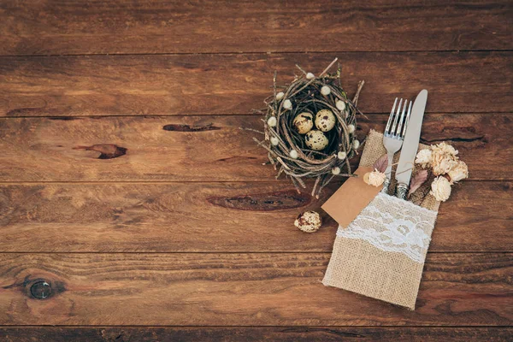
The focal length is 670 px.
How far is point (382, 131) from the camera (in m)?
0.841
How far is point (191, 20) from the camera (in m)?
0.868
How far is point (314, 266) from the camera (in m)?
0.826
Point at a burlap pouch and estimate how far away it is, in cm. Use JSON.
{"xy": [384, 242], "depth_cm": 80.3}
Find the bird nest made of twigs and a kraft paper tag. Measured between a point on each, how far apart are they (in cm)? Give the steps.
Bird nest made of twigs: pixel (311, 129), depth ≈ 78.5 cm
Kraft paper tag: pixel (350, 198), depth ≈ 80.9 cm
Difference across the image ≈ 9.6 cm
Depth difference = 80.9 - 78.5 = 2.4 cm
Total distance = √(difference across the image² + depth difference²) = √(9.6² + 2.4²) = 9.9 cm
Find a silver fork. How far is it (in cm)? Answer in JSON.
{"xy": [395, 134], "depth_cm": 82.7}
